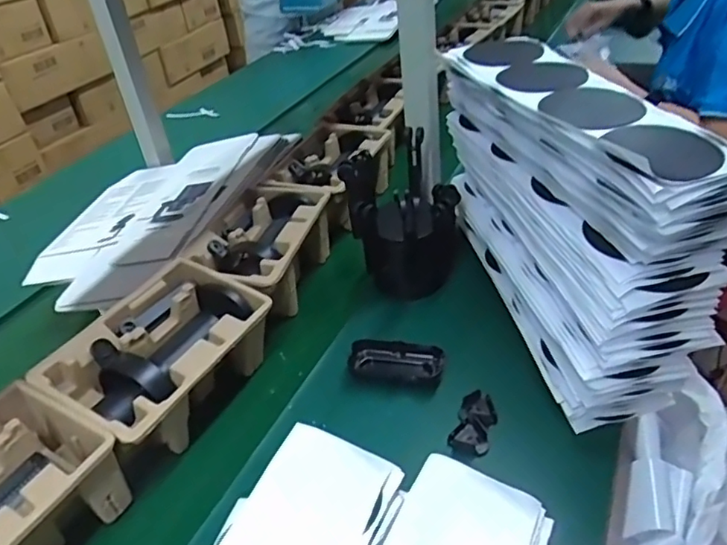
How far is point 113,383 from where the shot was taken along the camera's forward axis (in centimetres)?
63.3

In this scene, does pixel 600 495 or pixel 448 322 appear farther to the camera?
pixel 448 322

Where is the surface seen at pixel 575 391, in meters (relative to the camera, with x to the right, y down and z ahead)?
(0.212, 0.119, 0.579)

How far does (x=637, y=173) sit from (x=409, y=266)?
37.1cm

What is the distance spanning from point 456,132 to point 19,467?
0.631 metres

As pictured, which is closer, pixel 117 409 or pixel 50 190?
pixel 117 409

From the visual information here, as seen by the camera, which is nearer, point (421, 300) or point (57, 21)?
point (421, 300)

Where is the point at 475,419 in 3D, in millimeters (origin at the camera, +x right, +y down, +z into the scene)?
(119, 156, 615)

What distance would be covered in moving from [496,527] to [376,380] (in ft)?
0.740

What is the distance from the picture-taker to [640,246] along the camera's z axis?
477 mm

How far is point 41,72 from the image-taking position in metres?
2.207

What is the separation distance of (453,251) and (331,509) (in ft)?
1.333

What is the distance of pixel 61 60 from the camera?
2.266 metres

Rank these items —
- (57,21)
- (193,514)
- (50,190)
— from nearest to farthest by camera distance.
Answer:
1. (193,514)
2. (50,190)
3. (57,21)

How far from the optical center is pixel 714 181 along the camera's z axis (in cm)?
45.3

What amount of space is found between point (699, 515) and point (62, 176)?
140.3 cm

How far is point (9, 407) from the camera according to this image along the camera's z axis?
1.876 ft

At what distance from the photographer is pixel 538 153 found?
0.593 m

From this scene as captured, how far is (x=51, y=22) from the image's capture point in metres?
2.183

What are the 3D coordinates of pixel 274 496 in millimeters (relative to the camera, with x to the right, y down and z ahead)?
(-78, 197, 510)

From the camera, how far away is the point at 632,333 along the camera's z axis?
0.518m

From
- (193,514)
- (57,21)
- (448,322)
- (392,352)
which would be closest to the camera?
(193,514)

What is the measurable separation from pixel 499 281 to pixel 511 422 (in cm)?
22.5
